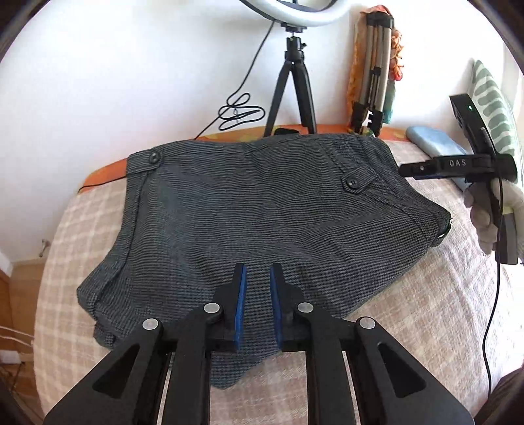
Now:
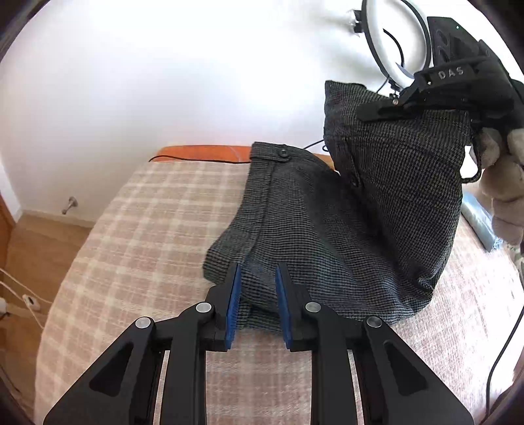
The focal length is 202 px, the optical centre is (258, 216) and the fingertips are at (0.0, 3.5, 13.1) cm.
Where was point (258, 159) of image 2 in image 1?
[131, 174]
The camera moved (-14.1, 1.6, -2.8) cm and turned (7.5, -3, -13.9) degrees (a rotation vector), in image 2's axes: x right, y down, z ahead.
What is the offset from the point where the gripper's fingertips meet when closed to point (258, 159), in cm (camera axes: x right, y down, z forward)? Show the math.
Same point in image 1: (131, 174)
Lens distortion: too large to triangulate
Depth ≈ 27.4 cm
Right of the camera ≈ 0.0 cm
Down from the camera ≈ -8.1 cm
Offset = (right, down, depth) - fingertips = (0.0, -8.1, 27.4) - (0.0, 3.5, 13.1) = (0.0, -11.6, 14.3) cm
Between the fingers? no
